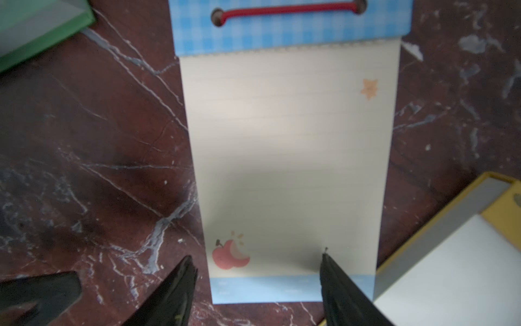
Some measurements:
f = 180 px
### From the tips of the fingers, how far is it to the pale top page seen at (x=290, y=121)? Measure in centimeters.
7.0

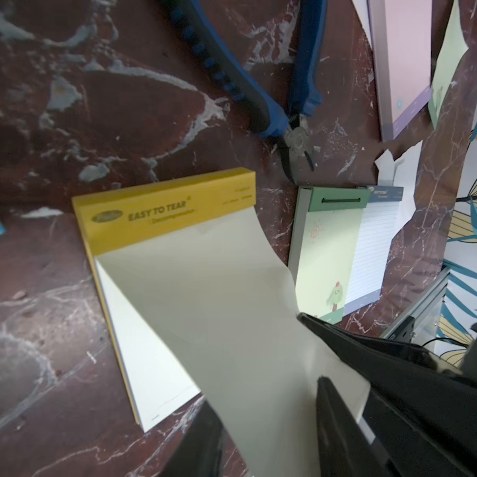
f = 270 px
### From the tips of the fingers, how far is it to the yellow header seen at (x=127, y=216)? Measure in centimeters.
9.1

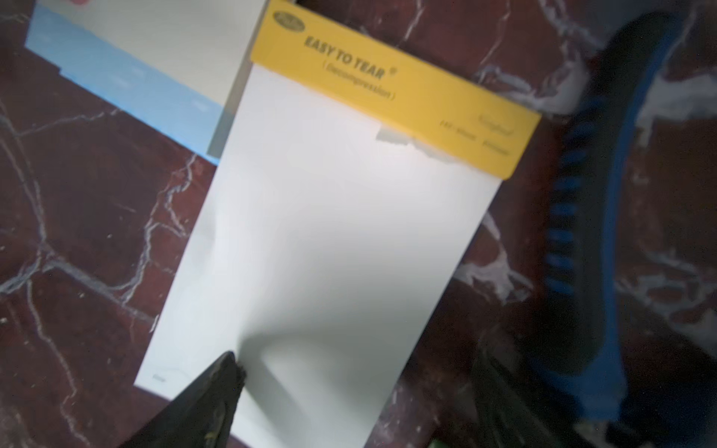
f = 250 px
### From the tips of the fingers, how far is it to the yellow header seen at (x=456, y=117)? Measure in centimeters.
8.8

